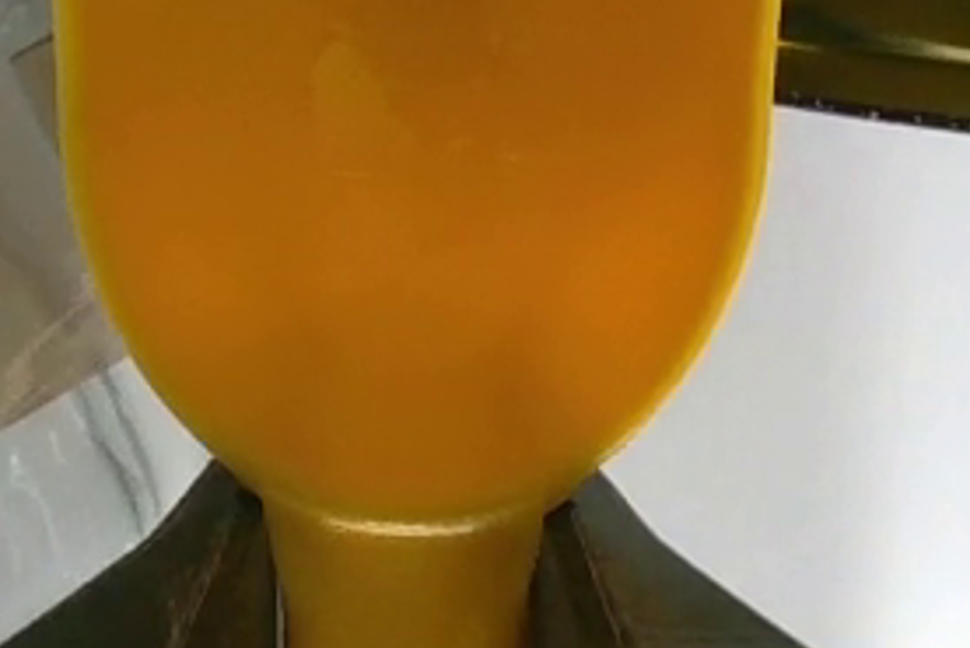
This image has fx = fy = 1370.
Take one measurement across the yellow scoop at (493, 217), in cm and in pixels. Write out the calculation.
Physical span ≈ 5.6 cm
Edge pixels: (75, 217), (758, 217)
Span in the image = 758 − 75 = 683 px
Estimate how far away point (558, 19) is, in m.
0.103
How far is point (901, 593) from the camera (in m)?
0.657
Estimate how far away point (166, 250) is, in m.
0.109
